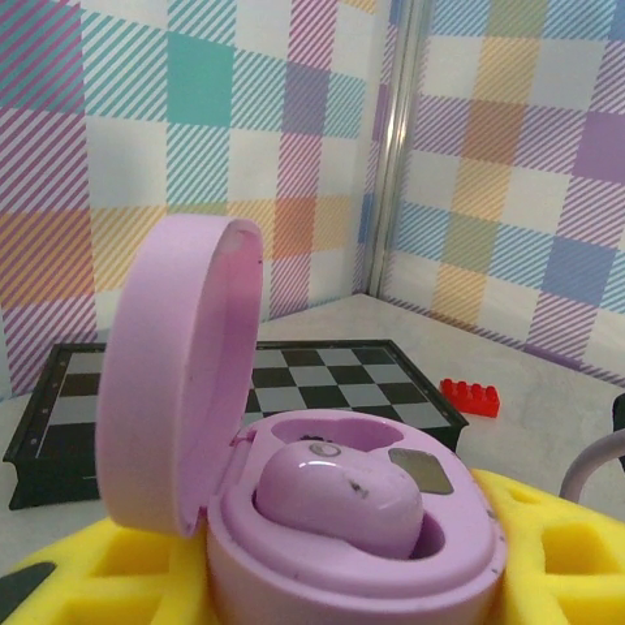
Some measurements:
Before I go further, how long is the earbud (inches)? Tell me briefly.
0.8 inches, roughly.
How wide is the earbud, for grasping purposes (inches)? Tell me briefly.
About 0.4 inches, judging by the image.
